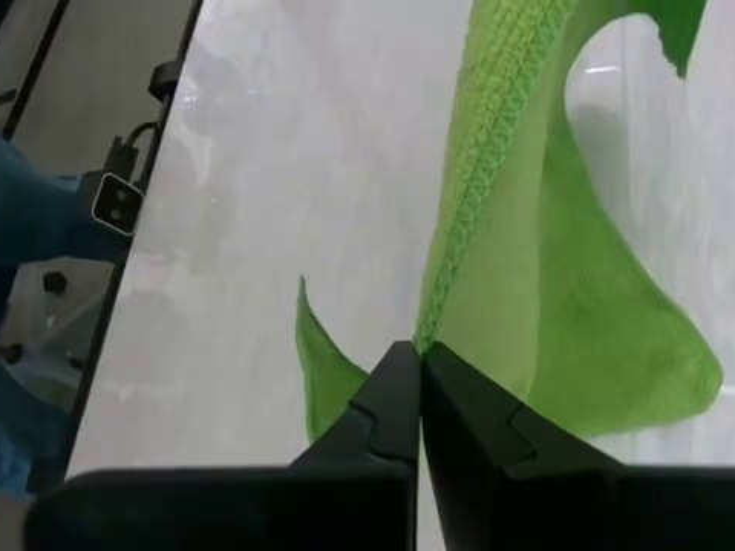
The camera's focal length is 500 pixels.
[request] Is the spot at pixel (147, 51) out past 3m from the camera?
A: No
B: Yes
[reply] A: No
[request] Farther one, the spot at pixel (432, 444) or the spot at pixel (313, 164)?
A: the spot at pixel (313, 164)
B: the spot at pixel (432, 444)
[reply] A: the spot at pixel (313, 164)
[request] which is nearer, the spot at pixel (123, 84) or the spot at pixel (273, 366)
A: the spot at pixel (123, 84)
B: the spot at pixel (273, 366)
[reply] B: the spot at pixel (273, 366)
